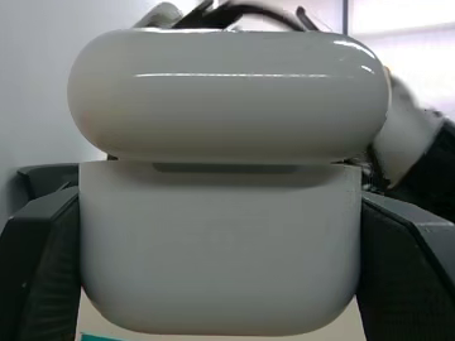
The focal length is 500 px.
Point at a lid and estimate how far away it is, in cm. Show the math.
Pixel: (226, 96)
Edge pixels: (68, 94), (388, 99)
Apparent size = √((388 − 68)² + (99 − 94)²) = 320 px
Physical size ≈ 5.1 cm
Depth = focal length × physical size ÷ apparent size = 500 × 5.1 ÷ 320 = 8.0 cm
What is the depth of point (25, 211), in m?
0.084
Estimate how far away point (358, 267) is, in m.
0.088
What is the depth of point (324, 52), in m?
0.077
